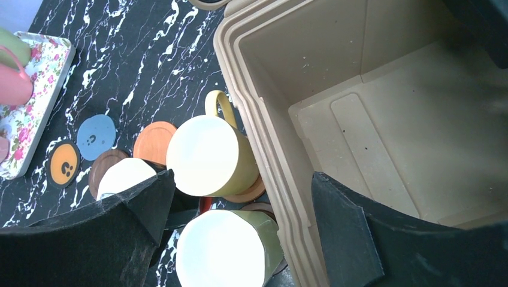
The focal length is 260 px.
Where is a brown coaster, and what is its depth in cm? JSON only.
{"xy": [113, 155], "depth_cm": 42.7}
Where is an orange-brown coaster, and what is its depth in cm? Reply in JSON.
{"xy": [152, 142], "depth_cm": 40.6}
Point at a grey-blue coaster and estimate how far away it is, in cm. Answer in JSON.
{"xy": [97, 130], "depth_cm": 45.8}
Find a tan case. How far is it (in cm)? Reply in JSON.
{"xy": [367, 91], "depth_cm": 31.7}
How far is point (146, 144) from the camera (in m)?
0.409
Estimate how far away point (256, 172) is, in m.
0.314
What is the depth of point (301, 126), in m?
0.334
